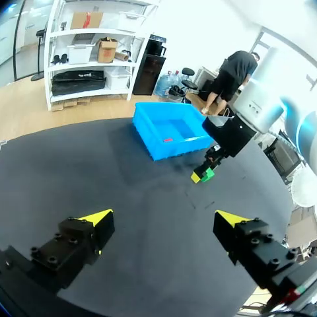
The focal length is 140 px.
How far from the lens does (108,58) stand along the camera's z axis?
1.132 meters

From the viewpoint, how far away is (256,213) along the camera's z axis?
1.162 feet

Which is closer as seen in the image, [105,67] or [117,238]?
[117,238]

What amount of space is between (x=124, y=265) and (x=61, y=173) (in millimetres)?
227

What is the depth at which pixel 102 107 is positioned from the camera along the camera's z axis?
1.531 m

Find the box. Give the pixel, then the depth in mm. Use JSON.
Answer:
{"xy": [167, 132], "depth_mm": 439}

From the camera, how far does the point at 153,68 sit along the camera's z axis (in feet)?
5.503

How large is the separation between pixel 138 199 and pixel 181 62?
97.25 inches

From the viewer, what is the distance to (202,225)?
0.283m

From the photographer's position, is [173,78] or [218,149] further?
[173,78]

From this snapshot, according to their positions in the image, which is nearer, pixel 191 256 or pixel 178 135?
pixel 191 256

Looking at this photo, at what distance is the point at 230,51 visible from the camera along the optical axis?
2082 mm

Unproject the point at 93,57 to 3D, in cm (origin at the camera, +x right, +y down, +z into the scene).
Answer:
(-75.4, -116.0, 114.6)

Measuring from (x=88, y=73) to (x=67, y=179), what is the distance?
5.647 ft

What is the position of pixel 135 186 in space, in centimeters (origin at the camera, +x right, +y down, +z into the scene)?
(-5.1, 6.1, 29.6)

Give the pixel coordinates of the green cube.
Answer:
(207, 174)

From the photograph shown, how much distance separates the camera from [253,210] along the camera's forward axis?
0.359m

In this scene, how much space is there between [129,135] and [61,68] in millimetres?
1382

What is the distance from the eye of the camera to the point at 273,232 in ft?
1.057
